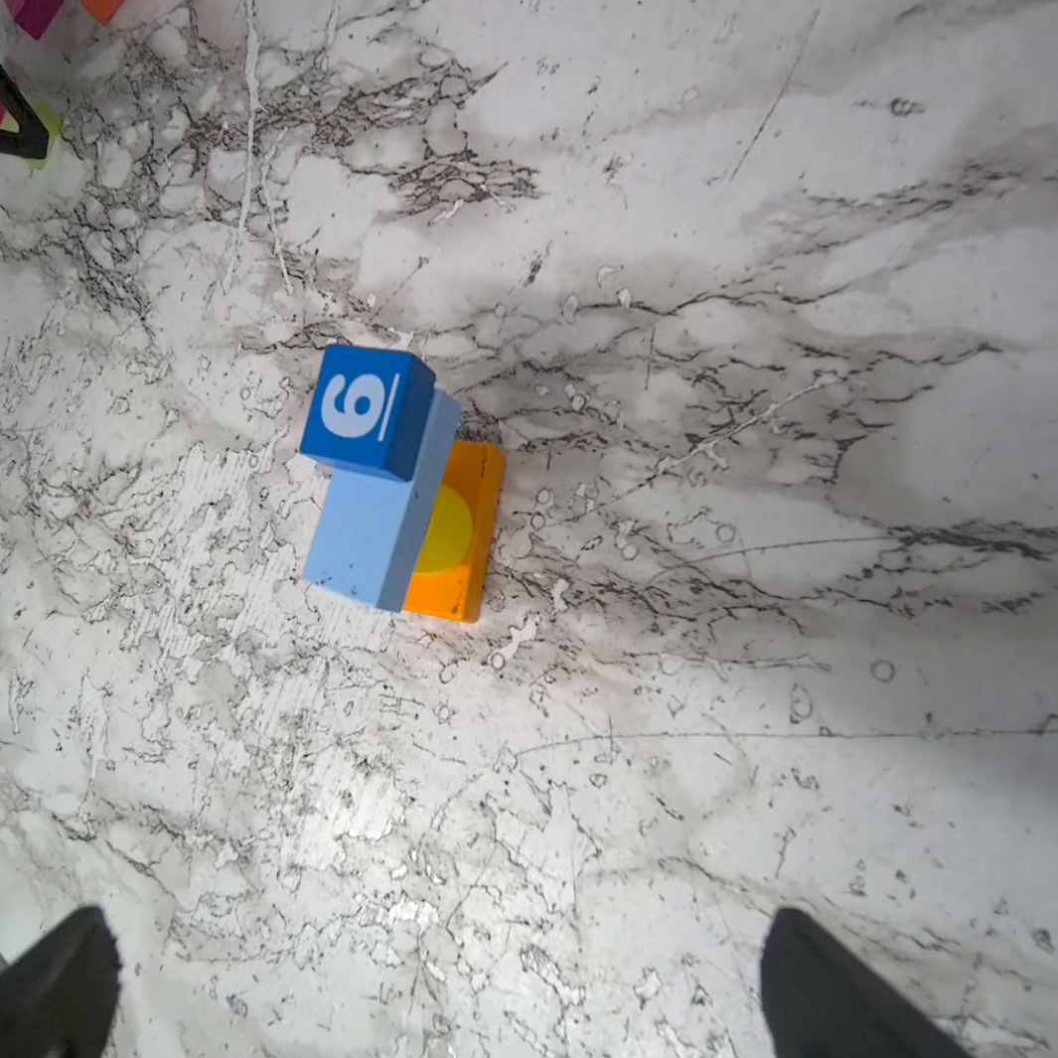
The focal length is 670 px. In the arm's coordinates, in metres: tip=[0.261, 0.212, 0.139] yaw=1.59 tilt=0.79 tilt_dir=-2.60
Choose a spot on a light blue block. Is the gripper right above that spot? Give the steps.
Light blue block: at (373, 528)
Where the gripper would land: (616, 818)
Offset right in the picture ≈ -0.051 m
Offset up in the picture ≈ 0.079 m
Picture right, in the arm's axes = (cos(yaw), sin(yaw)) = (cos(1.59), sin(1.59)) = (-0.019, 1.000)
Picture up, in the arm's axes = (-sin(yaw), cos(yaw)) = (-1.000, -0.019)
Move = offset right × picture right + offset up × picture up = -0.051 × (-0.019, 1.000) + 0.079 × (-1.000, -0.019) = (-0.078, -0.053) m
New position = tip + move = (0.261, 0.212) + (-0.078, -0.053) = (0.183, 0.159) m
Length of the move = √((-0.078)² + (-0.053)²) = 0.094 m
Lined up (within 0.02 m)? 0.094 ≥ 0.02, so no
